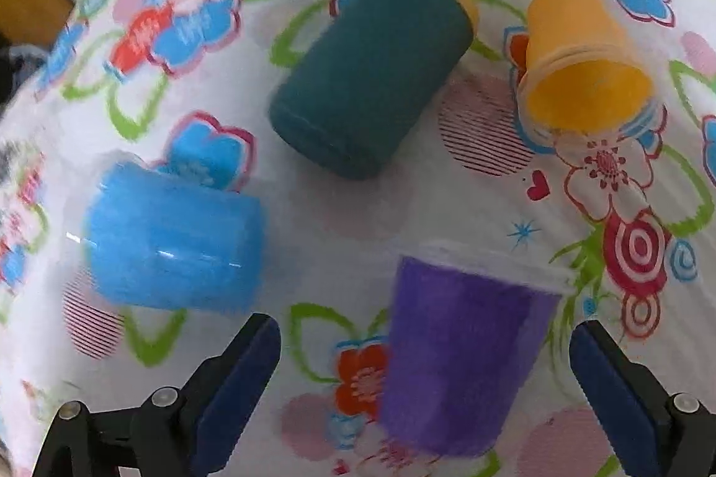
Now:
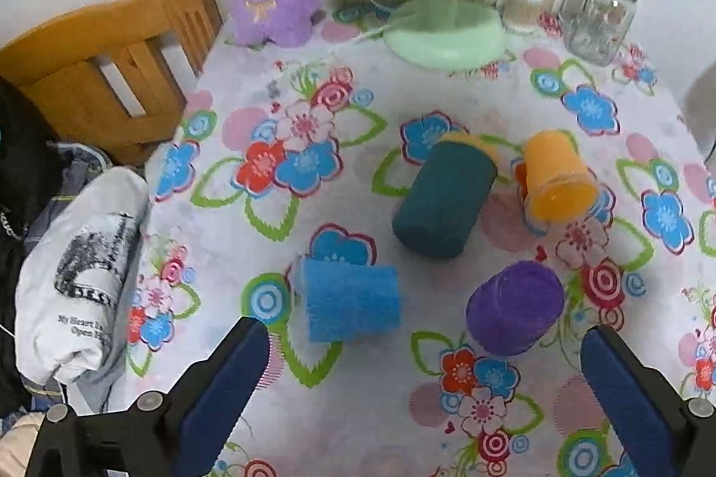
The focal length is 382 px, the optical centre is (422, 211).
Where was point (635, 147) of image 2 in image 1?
[693, 50]
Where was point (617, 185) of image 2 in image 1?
[669, 96]
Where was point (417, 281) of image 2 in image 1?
[311, 213]
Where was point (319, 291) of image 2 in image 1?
[105, 232]
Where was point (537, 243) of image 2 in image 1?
[534, 166]
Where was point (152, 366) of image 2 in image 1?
[9, 312]
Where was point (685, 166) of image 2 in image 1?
out of view
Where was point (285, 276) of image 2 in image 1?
hidden
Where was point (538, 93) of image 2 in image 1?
out of view
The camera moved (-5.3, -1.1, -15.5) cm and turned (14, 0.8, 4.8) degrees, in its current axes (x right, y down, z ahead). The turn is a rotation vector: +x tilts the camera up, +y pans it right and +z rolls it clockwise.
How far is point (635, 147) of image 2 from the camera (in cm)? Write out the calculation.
Same point in image 1: (693, 50)
Lens distortion: too large to triangulate
Depth ≈ 43.3 cm
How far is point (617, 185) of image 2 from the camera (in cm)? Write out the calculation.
Same point in image 1: (669, 96)
Lens distortion: too large to triangulate
Depth ≈ 40.1 cm
